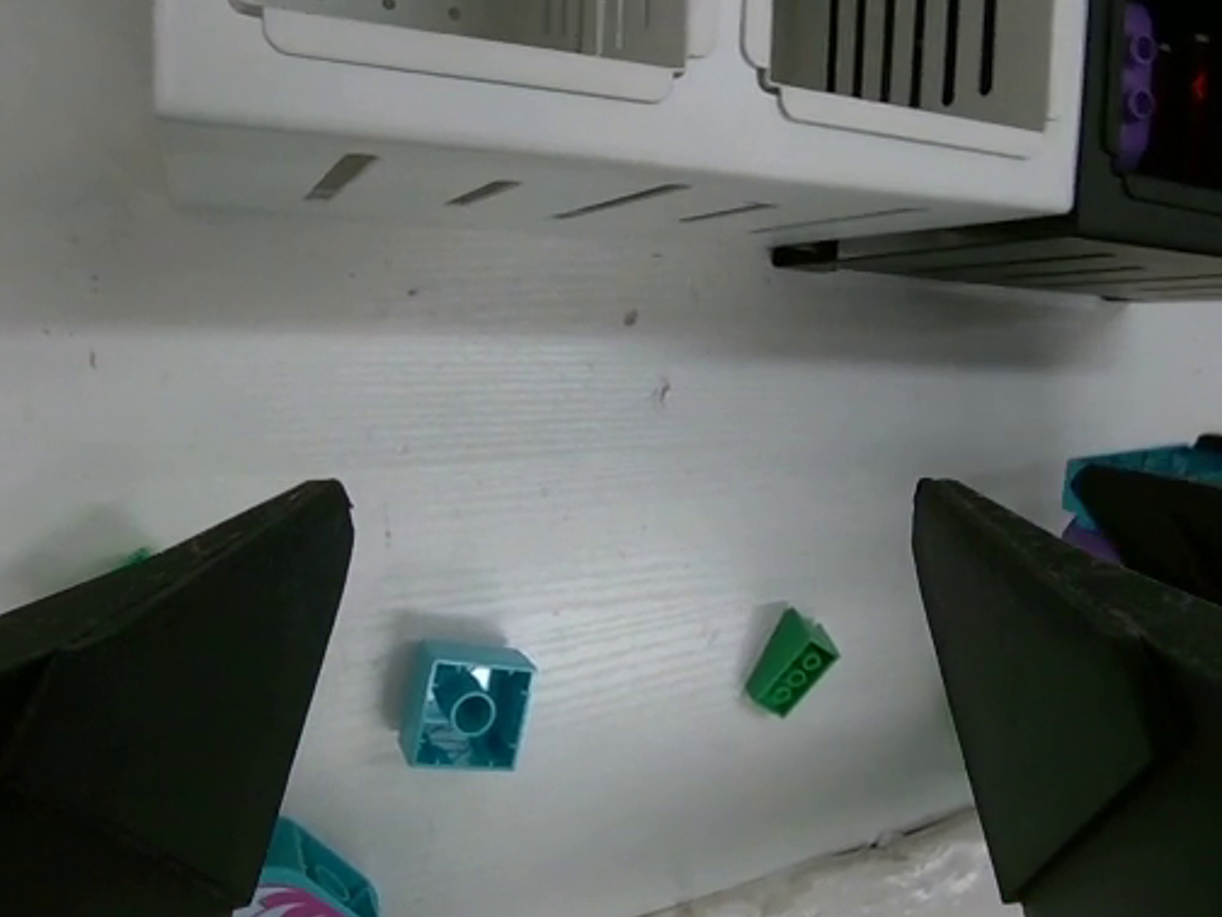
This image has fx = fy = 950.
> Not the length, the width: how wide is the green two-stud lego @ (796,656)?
Roughly 2.1 cm.
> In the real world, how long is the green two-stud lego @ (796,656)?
Roughly 3.6 cm.
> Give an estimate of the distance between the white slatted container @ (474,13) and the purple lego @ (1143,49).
Roughly 19.7 cm.
